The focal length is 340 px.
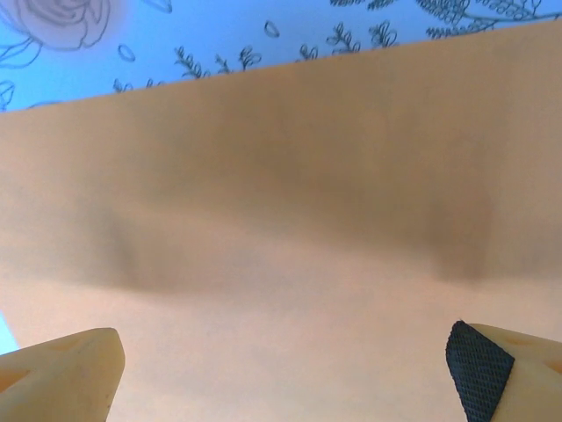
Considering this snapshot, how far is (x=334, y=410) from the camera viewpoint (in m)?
0.129

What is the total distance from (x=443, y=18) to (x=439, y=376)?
117 mm

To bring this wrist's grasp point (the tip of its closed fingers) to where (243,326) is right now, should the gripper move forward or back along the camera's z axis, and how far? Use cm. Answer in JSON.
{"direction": "forward", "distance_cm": 2.2}

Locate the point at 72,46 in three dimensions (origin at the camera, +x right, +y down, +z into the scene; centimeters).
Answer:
(-5.4, -4.2, 8.7)

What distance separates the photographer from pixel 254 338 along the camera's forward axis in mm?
117

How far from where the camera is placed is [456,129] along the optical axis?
9.5 centimetres

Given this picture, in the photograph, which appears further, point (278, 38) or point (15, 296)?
point (15, 296)

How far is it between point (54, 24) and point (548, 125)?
5.26 inches

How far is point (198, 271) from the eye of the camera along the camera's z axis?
108 millimetres

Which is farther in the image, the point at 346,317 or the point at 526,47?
the point at 346,317

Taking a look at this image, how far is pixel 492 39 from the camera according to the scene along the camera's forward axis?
0.285 ft

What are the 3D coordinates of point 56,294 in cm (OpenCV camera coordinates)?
(-7.4, 2.8, 11.1)

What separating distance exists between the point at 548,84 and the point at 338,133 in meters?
0.057

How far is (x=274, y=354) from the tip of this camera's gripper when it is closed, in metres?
0.031

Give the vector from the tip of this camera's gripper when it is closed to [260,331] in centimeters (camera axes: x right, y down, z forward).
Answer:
(-0.9, 0.6, 2.3)

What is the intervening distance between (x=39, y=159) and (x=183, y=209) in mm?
42

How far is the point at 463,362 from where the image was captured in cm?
8.7

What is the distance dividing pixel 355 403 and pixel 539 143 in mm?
107

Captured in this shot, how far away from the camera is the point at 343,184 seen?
9.9cm

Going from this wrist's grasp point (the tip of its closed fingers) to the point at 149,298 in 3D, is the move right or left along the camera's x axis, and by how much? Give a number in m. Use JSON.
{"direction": "left", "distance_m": 0.045}

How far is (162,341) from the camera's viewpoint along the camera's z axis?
117mm

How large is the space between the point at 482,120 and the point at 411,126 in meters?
0.020

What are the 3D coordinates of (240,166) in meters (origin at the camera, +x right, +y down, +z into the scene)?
(-0.012, -0.012, 0.097)

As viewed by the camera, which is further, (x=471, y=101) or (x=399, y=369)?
(x=399, y=369)

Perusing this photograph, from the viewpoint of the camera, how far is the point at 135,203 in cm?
10.1
